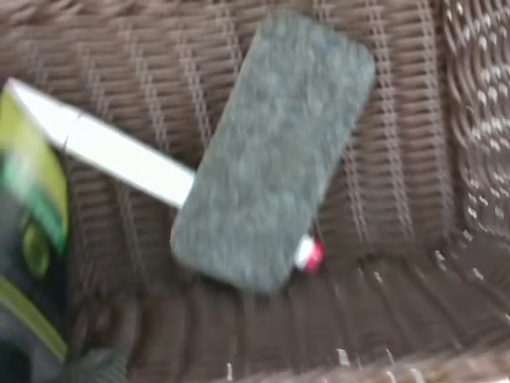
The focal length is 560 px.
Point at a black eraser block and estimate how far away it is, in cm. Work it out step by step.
Position in the image: (274, 150)
Edges: (219, 279), (328, 27)
Size in pixels = sqrt((328 - 219)**2 + (279 - 27)**2) = 275 px
Actual size ~ 11.0 cm
Depth = focal length * actual size / size in pixels = 560 * 11.0 / 275 = 22.4 cm
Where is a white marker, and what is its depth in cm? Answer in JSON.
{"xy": [122, 153], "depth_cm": 23.1}
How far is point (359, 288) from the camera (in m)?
0.239
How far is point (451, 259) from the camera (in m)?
0.253
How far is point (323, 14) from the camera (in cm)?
23.8
